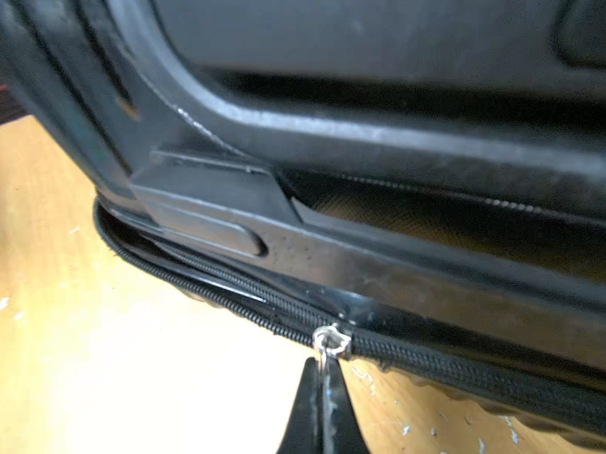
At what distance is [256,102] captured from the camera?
61 millimetres

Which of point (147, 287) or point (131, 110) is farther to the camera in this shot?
point (147, 287)

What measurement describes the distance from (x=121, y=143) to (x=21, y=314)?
255mm

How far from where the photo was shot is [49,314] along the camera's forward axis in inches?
9.01

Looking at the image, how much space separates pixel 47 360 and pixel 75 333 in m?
0.023

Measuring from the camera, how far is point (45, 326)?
0.732 ft

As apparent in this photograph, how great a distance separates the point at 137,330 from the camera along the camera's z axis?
0.703 ft

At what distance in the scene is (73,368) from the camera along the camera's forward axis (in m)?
0.202

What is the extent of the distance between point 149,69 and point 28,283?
0.998 ft

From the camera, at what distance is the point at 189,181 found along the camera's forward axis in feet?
0.255

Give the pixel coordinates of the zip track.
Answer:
(456, 369)

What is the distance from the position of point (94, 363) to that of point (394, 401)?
0.226 metres

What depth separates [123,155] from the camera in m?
0.094

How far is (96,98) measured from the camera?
0.266 ft

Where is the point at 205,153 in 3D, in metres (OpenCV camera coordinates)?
(-0.028, -0.020, 0.075)

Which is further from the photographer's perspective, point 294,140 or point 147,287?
point 147,287

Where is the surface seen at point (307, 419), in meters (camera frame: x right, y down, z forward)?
(0.001, 0.048, 0.068)

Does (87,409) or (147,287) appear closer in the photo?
(87,409)
